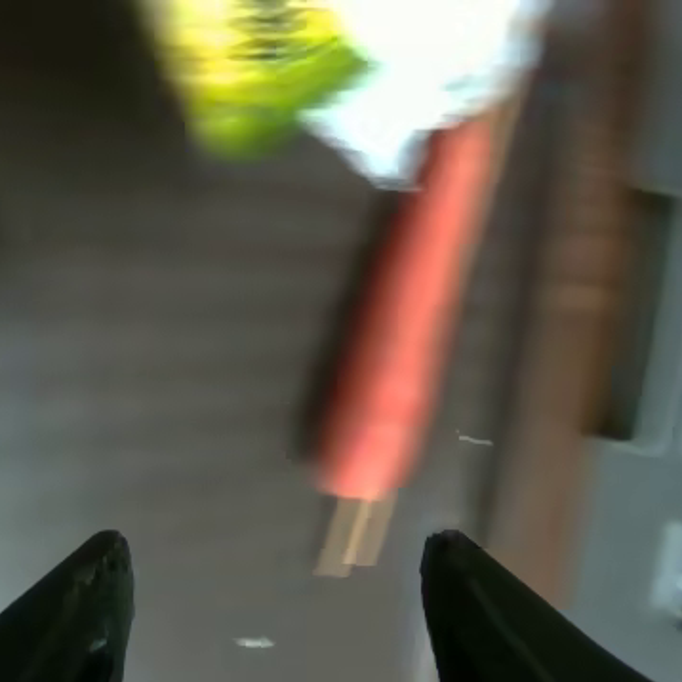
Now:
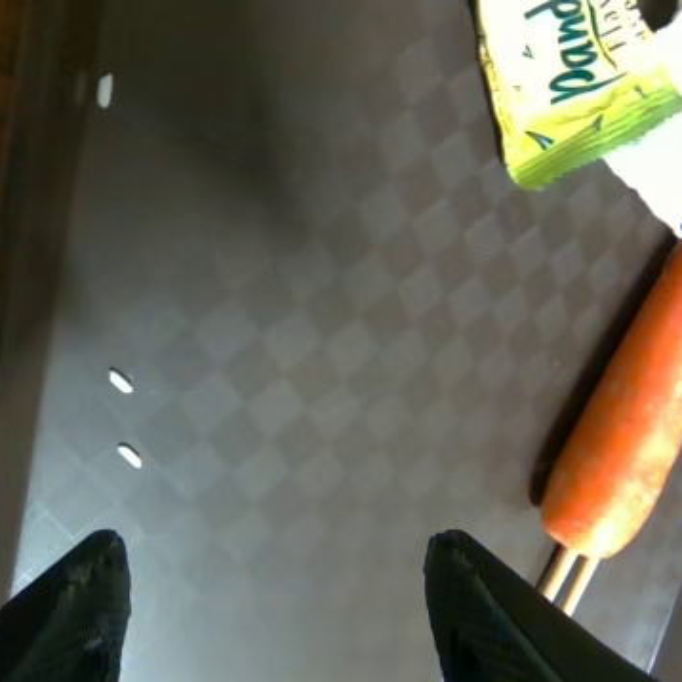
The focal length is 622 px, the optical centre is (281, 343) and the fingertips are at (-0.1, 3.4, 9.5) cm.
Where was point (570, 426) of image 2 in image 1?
[335, 390]
